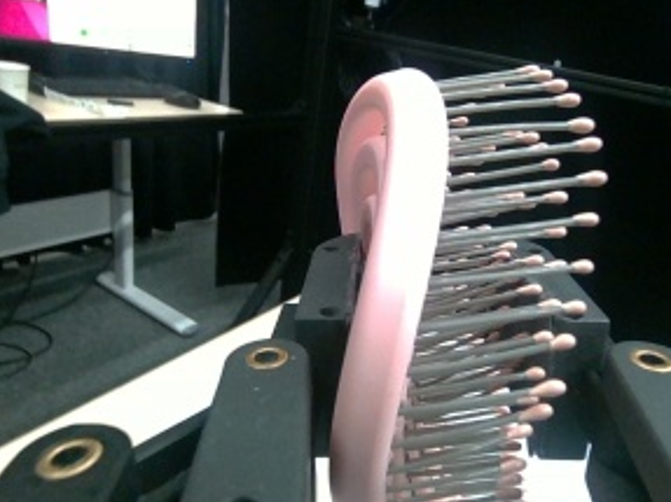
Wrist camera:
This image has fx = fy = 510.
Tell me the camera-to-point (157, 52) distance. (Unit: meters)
The camera sees point (157, 52) at a depth of 1.65 m.
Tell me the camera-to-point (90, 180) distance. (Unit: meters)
The camera sees point (90, 180) at a depth of 1.77 m.
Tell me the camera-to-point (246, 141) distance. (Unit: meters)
The camera sees point (246, 141) at a depth of 1.61 m.
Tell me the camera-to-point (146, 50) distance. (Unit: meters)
The camera sees point (146, 50) at a depth of 1.62 m.
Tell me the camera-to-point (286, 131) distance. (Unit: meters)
The camera sees point (286, 131) at a depth of 1.61 m.
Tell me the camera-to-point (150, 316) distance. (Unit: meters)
The camera sees point (150, 316) at a depth of 1.80 m.
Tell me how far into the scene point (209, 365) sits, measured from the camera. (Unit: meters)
In camera coordinates, point (209, 365) has a depth of 0.58 m.
